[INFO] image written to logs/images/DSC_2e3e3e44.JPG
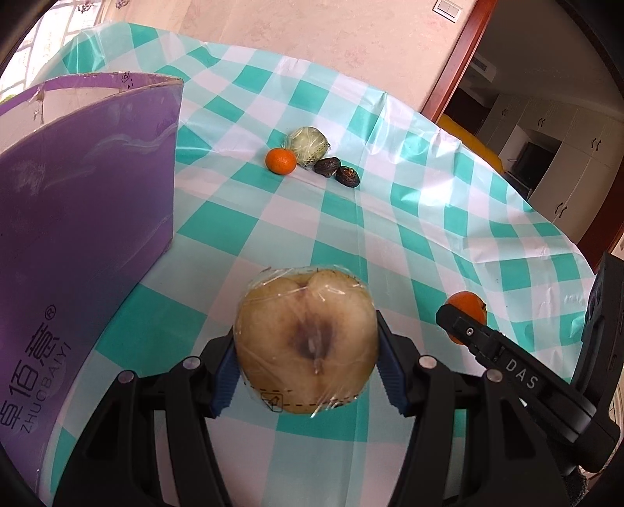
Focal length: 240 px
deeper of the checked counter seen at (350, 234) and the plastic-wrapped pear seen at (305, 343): the checked counter
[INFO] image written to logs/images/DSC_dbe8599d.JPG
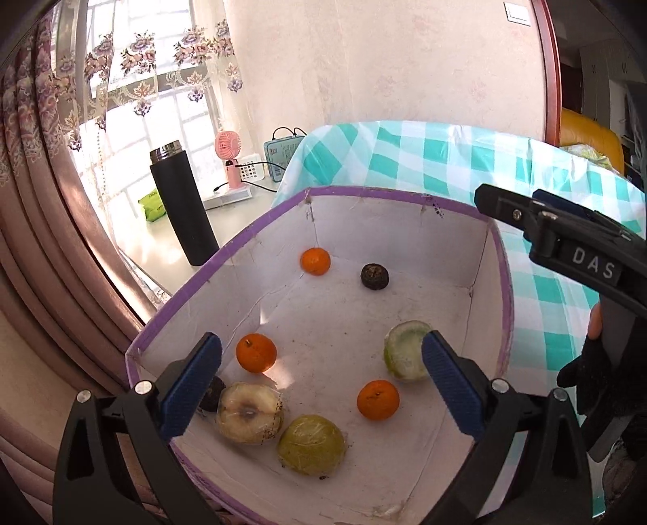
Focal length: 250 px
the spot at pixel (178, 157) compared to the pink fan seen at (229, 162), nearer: the spot at pixel (178, 157)
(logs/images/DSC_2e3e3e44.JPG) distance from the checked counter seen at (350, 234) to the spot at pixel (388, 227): 3.1 in
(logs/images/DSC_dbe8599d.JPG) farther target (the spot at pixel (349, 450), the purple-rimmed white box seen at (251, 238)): the purple-rimmed white box seen at (251, 238)
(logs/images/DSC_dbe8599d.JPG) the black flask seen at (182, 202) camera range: 13.4 in
